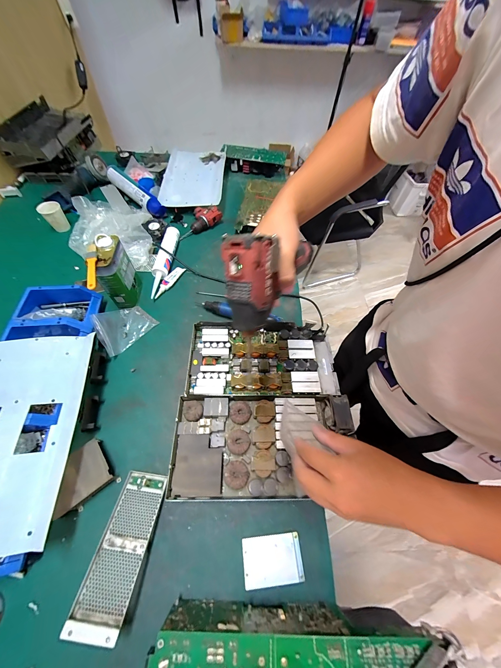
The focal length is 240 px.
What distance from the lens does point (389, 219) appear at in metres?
2.253

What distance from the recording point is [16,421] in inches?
18.76

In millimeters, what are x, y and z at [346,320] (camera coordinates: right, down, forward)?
(641, -91, 1578)

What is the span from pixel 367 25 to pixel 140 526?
9.773ft

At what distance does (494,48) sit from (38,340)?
32.68 inches

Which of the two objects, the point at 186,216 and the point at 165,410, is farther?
the point at 186,216

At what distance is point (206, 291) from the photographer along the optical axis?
776 mm

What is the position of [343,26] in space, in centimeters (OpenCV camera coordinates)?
(66.8, -221.8, 170.1)

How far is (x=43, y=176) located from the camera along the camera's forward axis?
1.003 metres

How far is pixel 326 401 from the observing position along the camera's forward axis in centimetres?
56.5

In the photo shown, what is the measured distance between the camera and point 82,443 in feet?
1.712

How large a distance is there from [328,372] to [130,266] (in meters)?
0.650

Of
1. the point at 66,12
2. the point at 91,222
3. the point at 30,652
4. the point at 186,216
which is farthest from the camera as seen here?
the point at 66,12

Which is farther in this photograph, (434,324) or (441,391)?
(441,391)

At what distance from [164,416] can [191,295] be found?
37.5cm

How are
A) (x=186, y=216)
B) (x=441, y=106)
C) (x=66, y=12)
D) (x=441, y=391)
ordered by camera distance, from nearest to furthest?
(x=441, y=106) → (x=441, y=391) → (x=186, y=216) → (x=66, y=12)

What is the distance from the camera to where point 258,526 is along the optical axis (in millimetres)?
475

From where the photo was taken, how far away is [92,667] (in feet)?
1.230

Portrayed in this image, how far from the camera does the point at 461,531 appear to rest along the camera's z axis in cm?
22.1

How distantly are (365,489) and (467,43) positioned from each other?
0.395 meters

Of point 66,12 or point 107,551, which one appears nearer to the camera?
point 107,551

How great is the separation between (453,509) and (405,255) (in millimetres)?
2265

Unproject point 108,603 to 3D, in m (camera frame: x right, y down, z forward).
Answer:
(-0.227, 0.432, 0.378)
